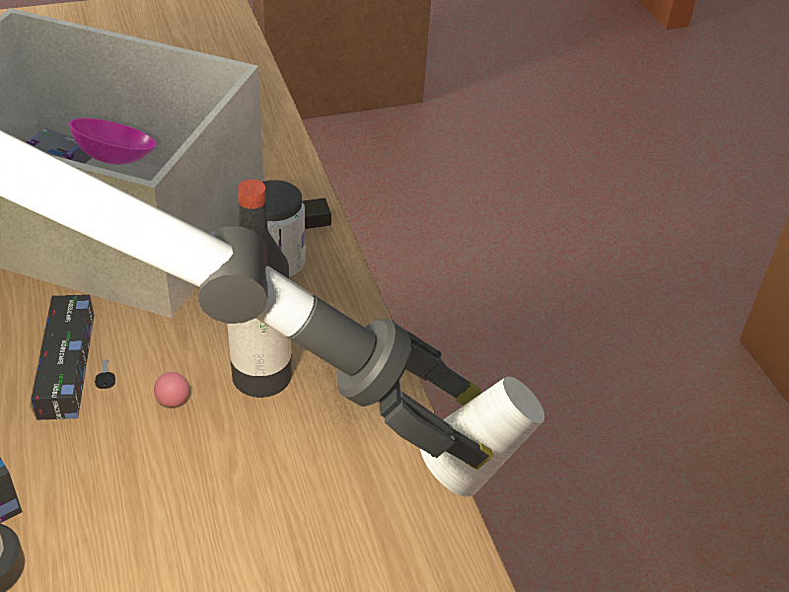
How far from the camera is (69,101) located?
1610 mm

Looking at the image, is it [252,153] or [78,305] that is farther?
[252,153]

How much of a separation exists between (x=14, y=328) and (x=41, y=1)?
8.745 feet

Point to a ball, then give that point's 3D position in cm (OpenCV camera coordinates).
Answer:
(171, 389), at (-27.0, 11.3, 126.2)

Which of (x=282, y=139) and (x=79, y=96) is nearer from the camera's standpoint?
(x=79, y=96)

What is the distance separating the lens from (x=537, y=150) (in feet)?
10.450

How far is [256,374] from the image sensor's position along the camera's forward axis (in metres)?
1.279

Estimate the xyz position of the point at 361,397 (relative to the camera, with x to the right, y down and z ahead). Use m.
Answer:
(-0.030, 0.091, 0.938)

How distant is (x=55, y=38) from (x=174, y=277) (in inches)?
17.42

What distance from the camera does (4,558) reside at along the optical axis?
1087 millimetres

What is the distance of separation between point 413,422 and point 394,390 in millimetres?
34

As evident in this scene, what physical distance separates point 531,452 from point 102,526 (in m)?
1.340

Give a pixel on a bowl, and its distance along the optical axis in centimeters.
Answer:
(112,137), 151.3 centimeters

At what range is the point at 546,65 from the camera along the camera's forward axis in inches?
139.64

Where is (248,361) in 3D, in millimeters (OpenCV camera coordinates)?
(-177, 79, 1265)

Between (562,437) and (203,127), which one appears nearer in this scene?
(203,127)

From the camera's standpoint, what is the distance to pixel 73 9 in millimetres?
1983

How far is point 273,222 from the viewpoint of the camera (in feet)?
4.571

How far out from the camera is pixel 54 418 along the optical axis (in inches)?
49.84
